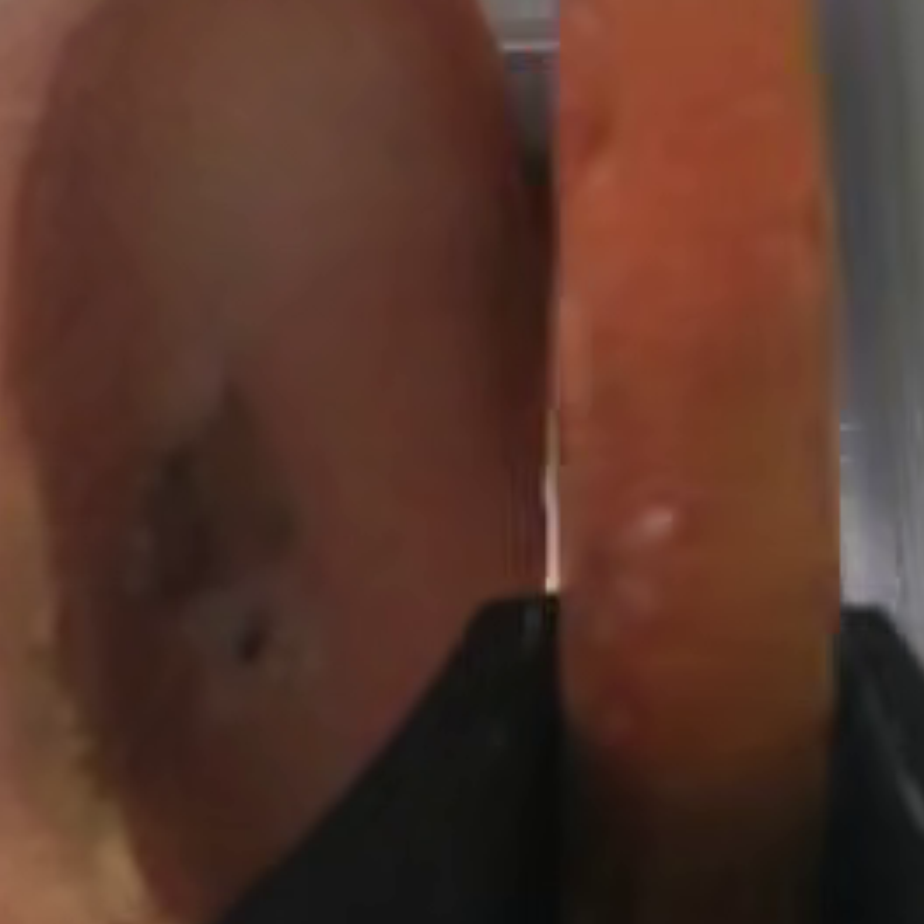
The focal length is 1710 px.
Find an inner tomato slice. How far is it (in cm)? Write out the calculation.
Position in the image: (691, 530)
Opposite edges: (558, 495), (838, 495)
Size in pixels = 838 - 558 = 280 px
Real size ≈ 1.6 cm
Depth = focal length × real size / size in pixels = 1710 × 1.6 / 280 = 9.8 cm
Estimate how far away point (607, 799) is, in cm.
9.7
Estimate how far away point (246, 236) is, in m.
0.124
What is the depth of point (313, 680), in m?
0.129
